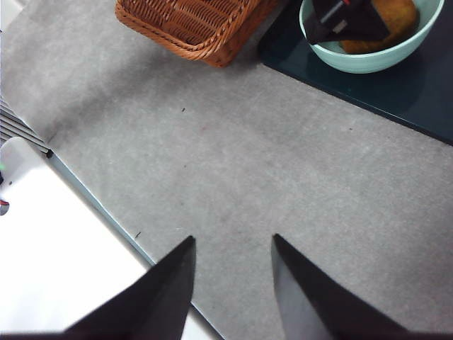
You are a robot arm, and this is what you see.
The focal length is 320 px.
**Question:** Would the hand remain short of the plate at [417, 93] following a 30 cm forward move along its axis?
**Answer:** no

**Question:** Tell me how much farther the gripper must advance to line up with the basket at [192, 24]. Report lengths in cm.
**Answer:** About 36.6 cm, forward only.

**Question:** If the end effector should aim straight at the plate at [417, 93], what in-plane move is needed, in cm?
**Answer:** Move 17.3 cm right and 3.0 cm up to align with the plate at [417, 93].

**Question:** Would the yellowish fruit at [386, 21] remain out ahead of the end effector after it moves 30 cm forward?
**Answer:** no

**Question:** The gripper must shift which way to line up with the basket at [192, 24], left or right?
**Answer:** Left, that's it.

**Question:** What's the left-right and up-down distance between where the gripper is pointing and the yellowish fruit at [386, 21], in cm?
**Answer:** Just 13.4 cm right and 9.1 cm up.

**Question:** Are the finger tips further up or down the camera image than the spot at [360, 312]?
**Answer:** In the camera image, the finger tips appear further up.

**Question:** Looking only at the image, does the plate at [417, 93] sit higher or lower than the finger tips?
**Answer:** In the image, the plate at [417, 93] appears higher than the finger tips.

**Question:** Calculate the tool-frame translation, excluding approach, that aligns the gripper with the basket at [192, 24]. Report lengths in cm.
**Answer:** The alignment correction needed for the basket at [192, 24] in the gripper's own frame is 5.4 cm left and 9.7 cm up.

